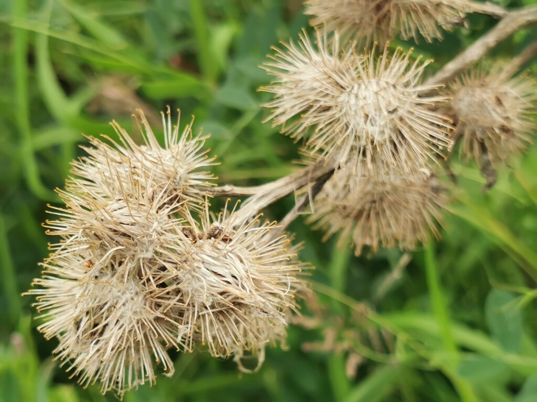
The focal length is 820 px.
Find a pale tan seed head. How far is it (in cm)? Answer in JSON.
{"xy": [358, 108], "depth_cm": 16.4}
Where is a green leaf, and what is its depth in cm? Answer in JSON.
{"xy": [504, 319], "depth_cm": 20.8}
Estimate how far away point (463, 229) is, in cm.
27.6
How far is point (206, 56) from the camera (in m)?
0.273
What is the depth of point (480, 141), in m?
0.186
